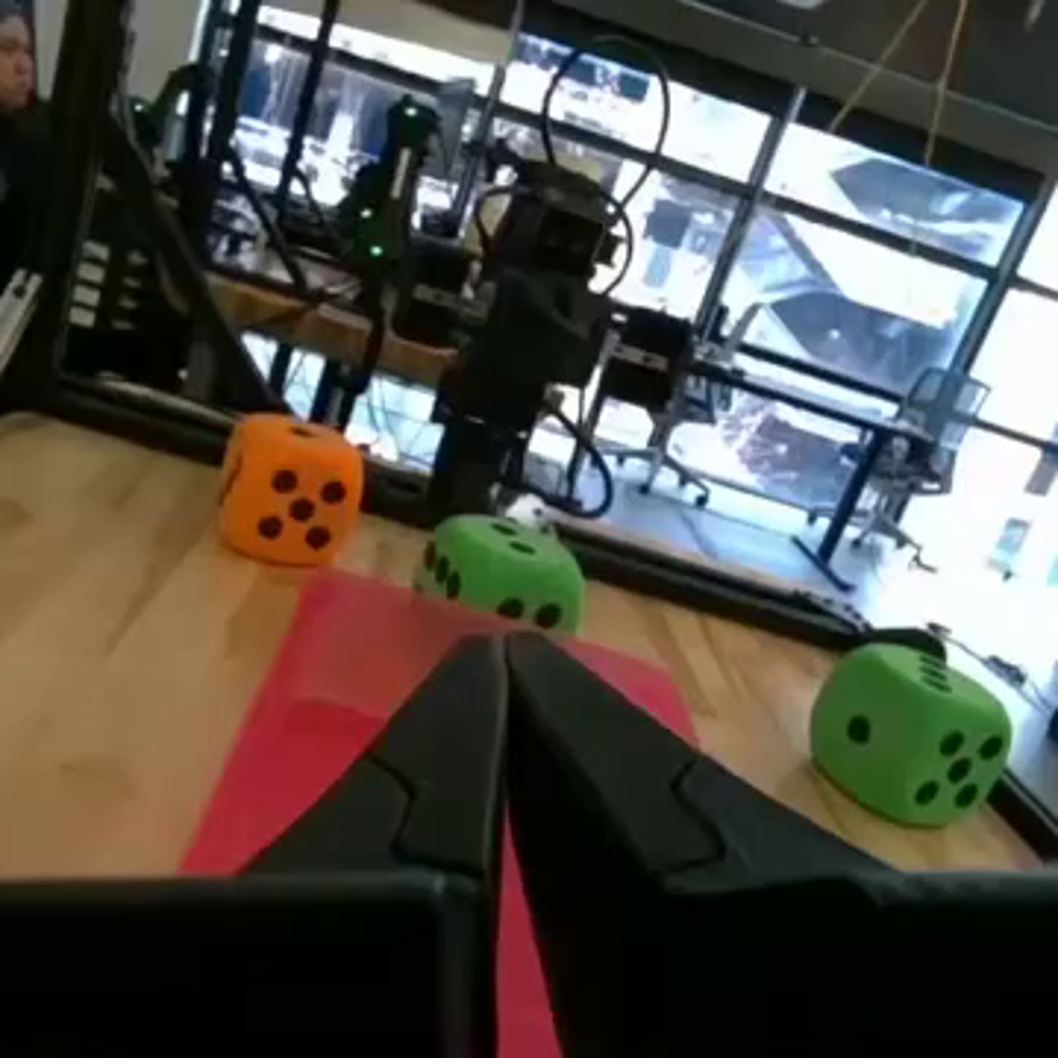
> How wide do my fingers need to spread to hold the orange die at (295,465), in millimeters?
87 millimeters
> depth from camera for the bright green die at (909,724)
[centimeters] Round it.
53 centimeters
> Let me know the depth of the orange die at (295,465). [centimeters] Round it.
61 centimeters
